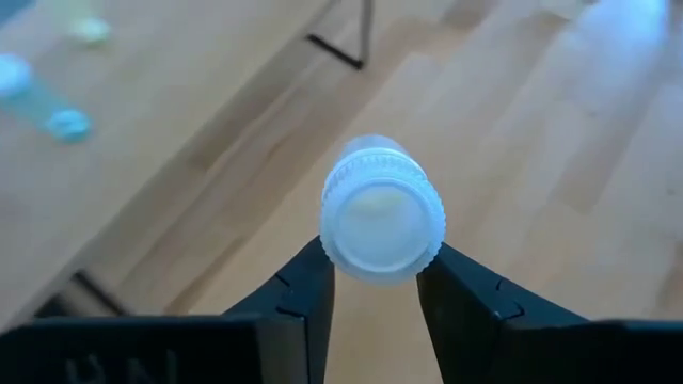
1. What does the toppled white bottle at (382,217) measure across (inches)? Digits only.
1.3
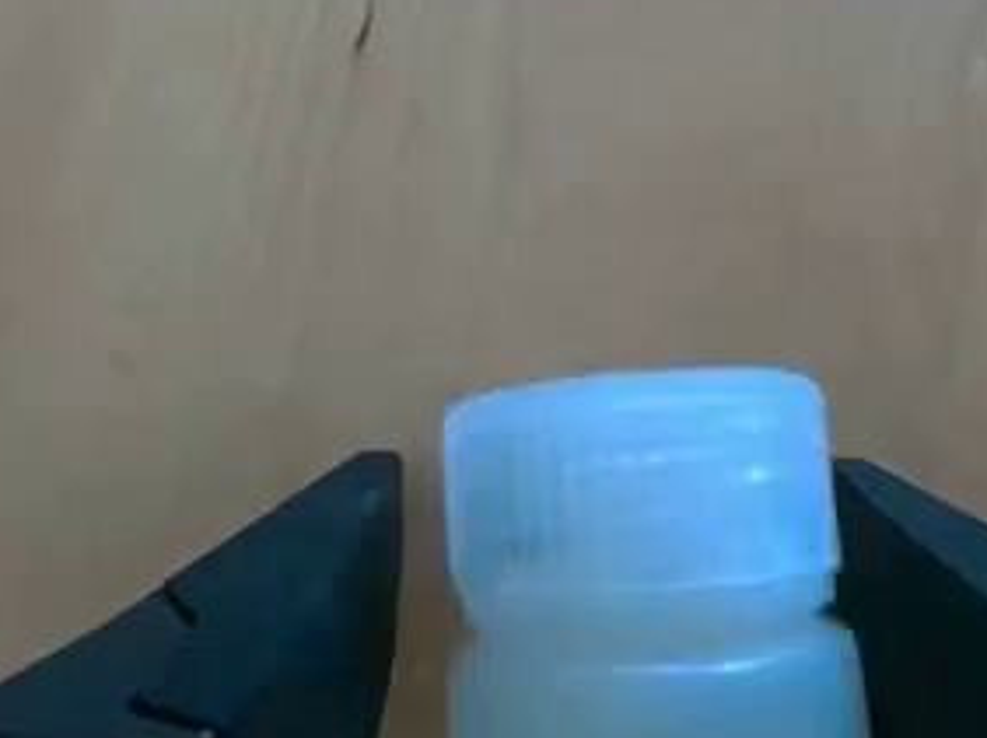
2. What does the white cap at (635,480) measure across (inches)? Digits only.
0.7
